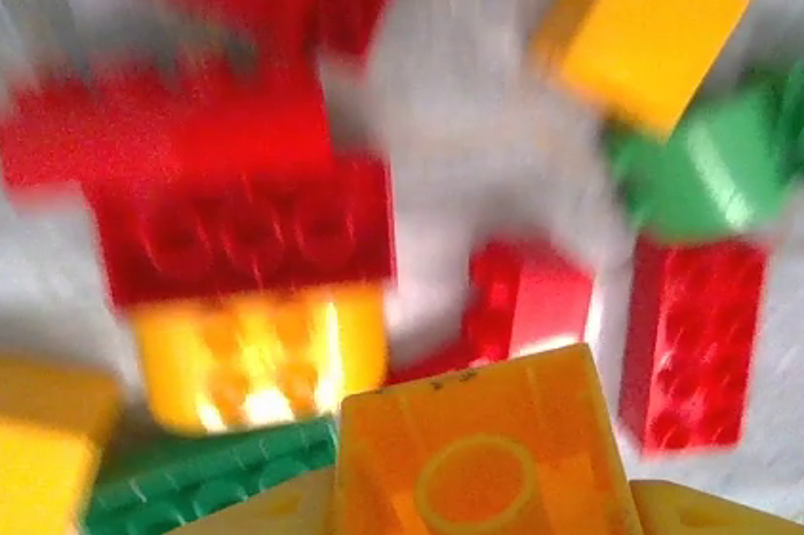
Input: I'm about to grab the green brick seen at <713, 183>. How wide is it? Use cm.
Output: 4.2
Input: I'm curious how wide the red lego seen at <692, 322> is. Use cm.
Output: 3.5
Input: Calculate the distance from the yellow lego seen at <646, 14> to the green brick seen at <713, 183>. Use cm.
Output: 4.5
Input: which one closer to camera, the red lego seen at <692, 322> or the yellow lego seen at <646, 14>?
Output: yellow lego
Input: Looking at this photo, what's the depth of the green brick seen at <713, 183>? Use cm.
Output: 18.3
